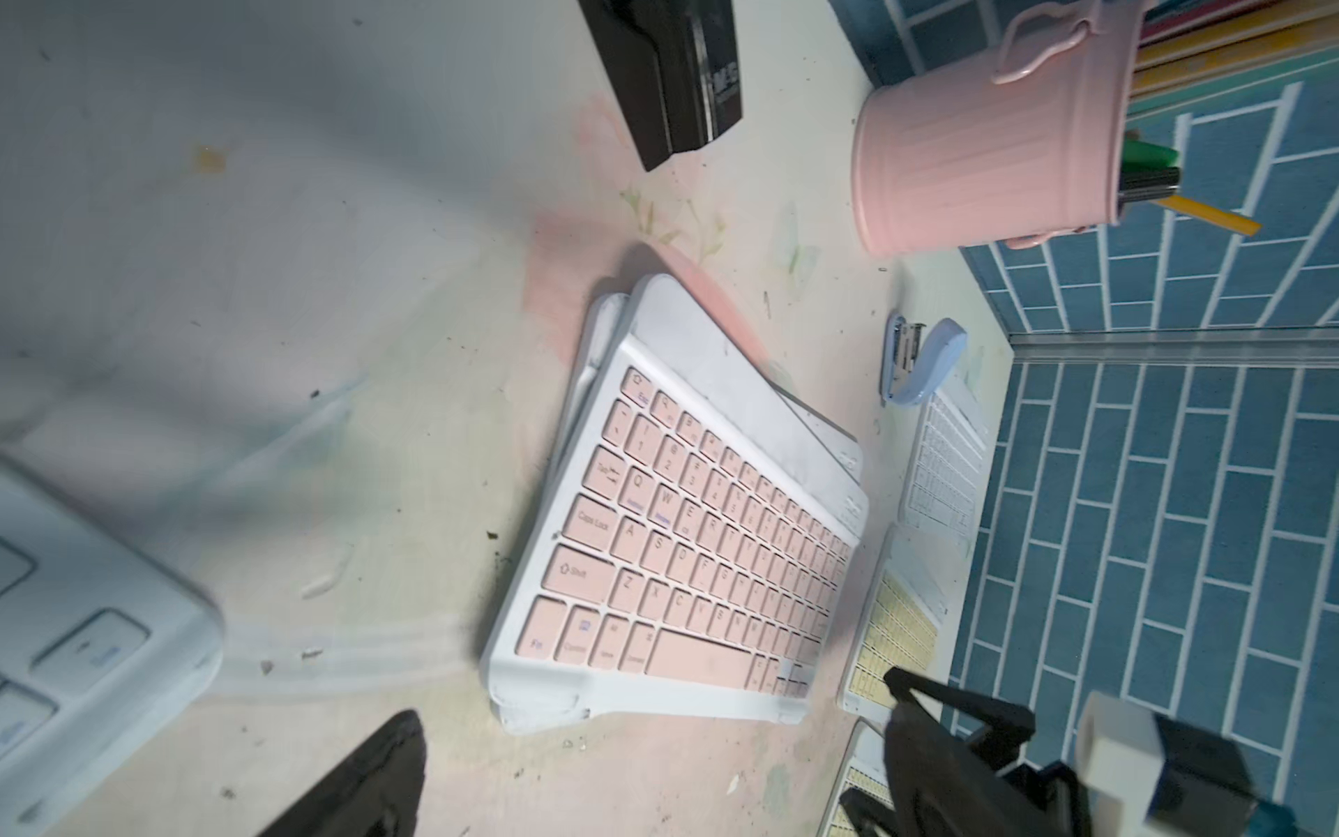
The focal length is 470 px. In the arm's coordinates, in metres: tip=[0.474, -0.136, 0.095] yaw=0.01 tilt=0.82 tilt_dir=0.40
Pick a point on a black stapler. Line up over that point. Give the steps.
Black stapler: pixel (667, 47)
Going straight down, the gripper lands at: (483, 581)
Offset right in the picture ≈ 0.056 m
Offset up in the picture ≈ 0.152 m
Picture right, in the arm's axes = (cos(yaw), sin(yaw)) = (cos(0.01), sin(0.01)) = (1.000, 0.010)
Picture up, in the arm's axes = (-sin(yaw), cos(yaw)) = (-0.010, 1.000)
Move = offset right · picture right + offset up · picture up = 0.056 · (1.000, 0.010) + 0.152 · (-0.010, 1.000) = (0.054, 0.153) m
New position = tip + move = (0.474, -0.136) + (0.054, 0.153) = (0.528, 0.017) m
Distance to move = √(0.054² + 0.153²) = 0.162 m
Lined up already (within 0.02 m)? 0.162 ≥ 0.02, so no
